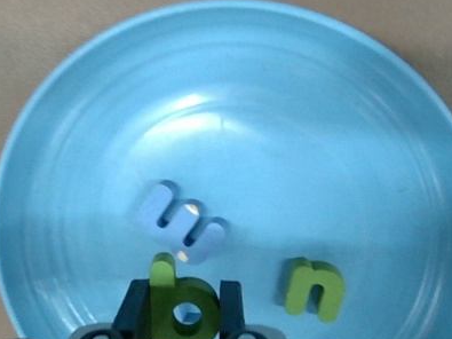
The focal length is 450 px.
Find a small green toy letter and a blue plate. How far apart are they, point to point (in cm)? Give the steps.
Small green toy letter: at (316, 273), depth ~ 18.6 cm
Blue plate: at (306, 138), depth ~ 18.4 cm
Offset across the image ~ 5.7 cm
Depth offset = 18.6 - 18.4 = 0.2 cm
Distance = sqrt(offset across the image**2 + depth offset**2) = sqrt(5.7**2 + 0.2**2) = 5.7 cm
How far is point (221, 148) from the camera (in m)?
0.190
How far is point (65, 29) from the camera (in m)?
0.194
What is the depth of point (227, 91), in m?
0.184
